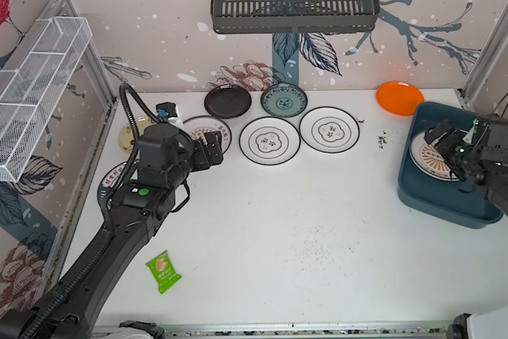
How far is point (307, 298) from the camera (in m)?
0.832
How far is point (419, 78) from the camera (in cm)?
121.1
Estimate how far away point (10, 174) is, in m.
0.651
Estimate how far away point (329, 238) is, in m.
0.921
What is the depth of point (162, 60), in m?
1.164
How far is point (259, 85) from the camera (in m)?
1.249
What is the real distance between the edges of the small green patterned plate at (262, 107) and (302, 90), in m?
0.144
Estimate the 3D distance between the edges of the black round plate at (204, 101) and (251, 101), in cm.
14.9
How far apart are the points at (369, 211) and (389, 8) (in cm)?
55.5
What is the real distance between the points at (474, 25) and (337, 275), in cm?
78.8
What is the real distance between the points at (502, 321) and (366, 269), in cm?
33.3
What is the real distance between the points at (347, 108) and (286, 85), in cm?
20.8
